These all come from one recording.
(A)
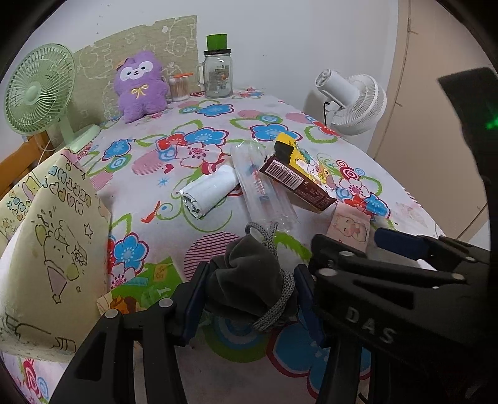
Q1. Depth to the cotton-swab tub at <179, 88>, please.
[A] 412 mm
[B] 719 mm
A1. A

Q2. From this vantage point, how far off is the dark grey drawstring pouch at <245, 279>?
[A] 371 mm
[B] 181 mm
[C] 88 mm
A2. C

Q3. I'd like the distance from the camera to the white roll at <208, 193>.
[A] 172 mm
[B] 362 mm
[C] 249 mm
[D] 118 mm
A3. A

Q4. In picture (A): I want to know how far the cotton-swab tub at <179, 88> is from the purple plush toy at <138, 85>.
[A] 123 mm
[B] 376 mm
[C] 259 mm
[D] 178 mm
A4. A

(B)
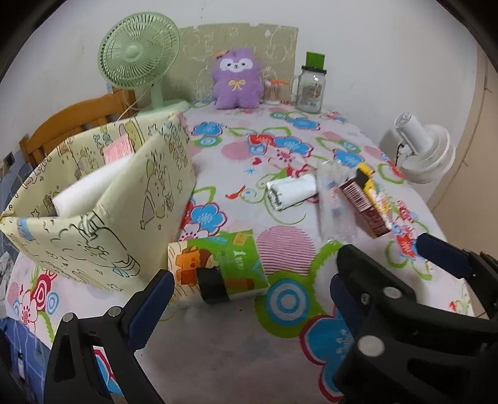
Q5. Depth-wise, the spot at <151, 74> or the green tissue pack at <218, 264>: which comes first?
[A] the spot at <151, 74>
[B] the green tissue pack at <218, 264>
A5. B

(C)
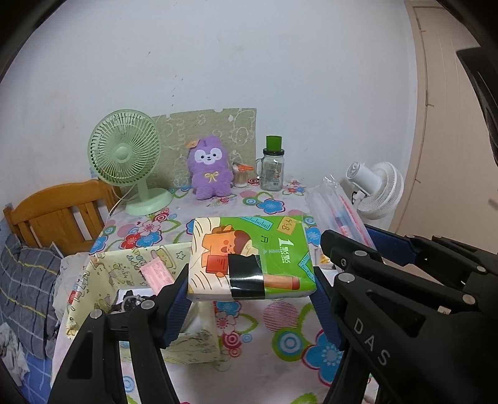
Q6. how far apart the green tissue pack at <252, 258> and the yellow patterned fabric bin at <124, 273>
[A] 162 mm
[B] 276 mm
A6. B

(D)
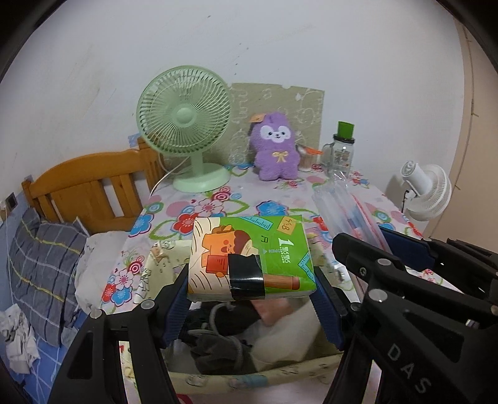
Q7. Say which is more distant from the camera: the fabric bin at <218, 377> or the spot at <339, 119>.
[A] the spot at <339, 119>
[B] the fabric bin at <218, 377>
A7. A

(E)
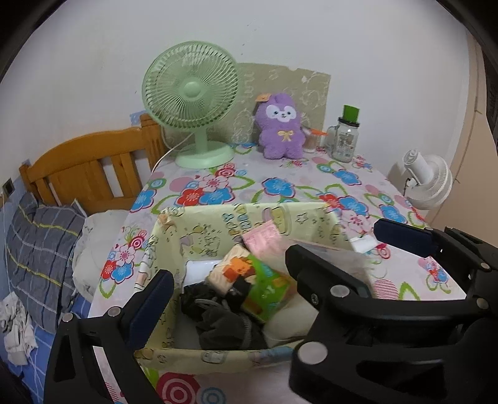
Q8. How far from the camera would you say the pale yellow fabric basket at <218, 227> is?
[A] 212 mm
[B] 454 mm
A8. A

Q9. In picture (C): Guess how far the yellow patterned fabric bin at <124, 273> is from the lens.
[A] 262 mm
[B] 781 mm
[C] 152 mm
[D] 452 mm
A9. A

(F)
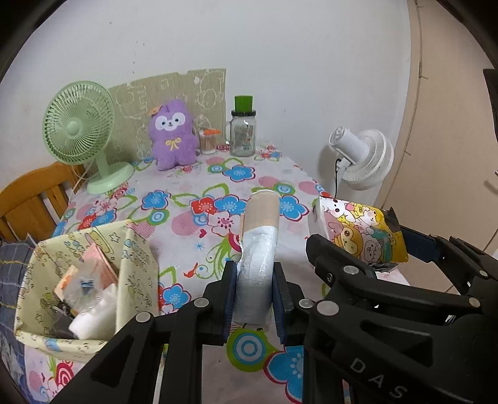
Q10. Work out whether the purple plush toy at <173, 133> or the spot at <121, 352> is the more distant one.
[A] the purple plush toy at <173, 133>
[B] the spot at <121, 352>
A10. A

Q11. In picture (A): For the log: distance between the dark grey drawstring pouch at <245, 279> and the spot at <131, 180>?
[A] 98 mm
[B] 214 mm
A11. B

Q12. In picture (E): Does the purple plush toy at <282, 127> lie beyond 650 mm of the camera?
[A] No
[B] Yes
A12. A

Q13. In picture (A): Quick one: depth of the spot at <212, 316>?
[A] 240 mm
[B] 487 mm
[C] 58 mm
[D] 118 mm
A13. D

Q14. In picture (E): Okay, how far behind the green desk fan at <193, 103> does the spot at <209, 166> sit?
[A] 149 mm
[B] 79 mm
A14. A

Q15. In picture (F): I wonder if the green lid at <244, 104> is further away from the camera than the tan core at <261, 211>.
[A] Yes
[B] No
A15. A

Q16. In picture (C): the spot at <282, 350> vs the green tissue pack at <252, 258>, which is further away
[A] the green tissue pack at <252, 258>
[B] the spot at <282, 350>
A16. B

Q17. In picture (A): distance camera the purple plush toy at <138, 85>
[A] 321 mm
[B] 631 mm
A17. A

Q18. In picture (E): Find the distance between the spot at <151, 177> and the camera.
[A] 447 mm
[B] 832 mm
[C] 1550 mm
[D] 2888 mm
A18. A

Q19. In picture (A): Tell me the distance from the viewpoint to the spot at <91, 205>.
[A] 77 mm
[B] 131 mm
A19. B

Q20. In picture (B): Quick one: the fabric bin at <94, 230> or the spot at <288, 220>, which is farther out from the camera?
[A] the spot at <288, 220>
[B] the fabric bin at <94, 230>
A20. A

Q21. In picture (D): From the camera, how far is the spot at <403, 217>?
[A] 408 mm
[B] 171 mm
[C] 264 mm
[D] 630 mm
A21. A

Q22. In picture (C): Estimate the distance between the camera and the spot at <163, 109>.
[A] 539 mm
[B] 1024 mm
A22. A

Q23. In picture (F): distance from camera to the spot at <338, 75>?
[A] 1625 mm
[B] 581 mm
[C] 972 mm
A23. B

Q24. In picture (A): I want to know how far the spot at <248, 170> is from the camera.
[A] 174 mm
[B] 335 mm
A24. A

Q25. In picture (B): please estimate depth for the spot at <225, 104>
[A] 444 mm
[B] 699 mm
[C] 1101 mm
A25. A

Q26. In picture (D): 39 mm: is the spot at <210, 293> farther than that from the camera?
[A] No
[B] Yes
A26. B

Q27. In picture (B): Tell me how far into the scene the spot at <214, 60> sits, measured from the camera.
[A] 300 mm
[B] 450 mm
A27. B

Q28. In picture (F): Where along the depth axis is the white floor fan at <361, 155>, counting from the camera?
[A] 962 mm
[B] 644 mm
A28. B

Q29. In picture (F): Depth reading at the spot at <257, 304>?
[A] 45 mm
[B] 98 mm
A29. B

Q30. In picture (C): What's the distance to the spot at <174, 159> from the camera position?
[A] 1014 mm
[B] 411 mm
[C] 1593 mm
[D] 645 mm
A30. D

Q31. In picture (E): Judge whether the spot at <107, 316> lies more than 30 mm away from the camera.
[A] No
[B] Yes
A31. B

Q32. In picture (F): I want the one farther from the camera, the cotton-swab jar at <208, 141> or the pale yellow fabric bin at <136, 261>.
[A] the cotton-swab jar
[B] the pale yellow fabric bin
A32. A

